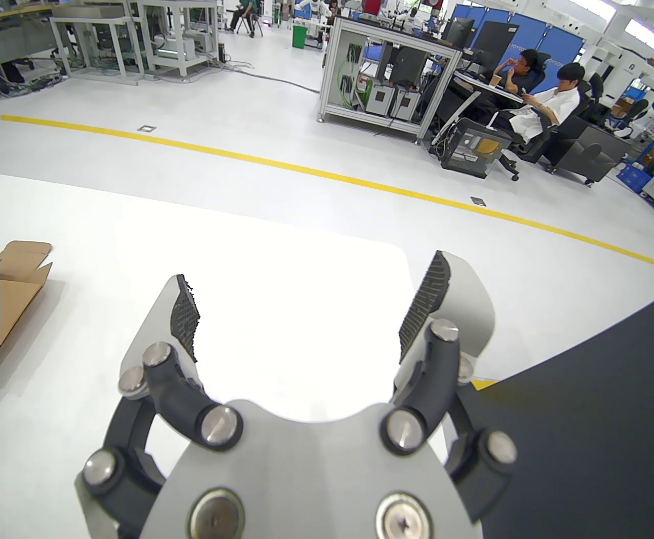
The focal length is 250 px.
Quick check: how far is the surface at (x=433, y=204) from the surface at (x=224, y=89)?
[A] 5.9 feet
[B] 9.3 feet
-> B
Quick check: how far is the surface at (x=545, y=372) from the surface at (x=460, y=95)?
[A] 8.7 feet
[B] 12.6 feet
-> A
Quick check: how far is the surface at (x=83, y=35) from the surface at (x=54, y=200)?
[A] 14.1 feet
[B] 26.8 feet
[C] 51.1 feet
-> A
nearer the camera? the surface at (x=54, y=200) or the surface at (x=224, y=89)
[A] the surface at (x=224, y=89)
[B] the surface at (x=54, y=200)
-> B
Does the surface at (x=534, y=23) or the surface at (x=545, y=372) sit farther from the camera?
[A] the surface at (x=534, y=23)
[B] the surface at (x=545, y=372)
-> A
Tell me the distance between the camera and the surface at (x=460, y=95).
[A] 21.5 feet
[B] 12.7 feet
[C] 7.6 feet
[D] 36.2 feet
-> C
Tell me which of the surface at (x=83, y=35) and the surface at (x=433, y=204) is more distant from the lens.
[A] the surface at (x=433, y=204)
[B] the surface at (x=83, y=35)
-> B
